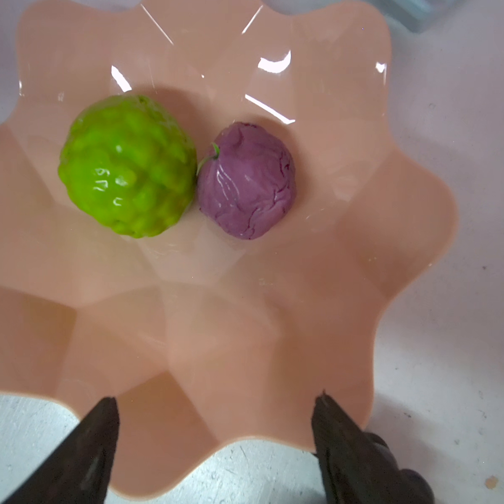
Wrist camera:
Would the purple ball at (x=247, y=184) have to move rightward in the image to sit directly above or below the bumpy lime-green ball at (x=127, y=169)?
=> No
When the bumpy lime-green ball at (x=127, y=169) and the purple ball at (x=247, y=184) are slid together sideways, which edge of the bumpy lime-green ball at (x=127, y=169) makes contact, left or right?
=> Right
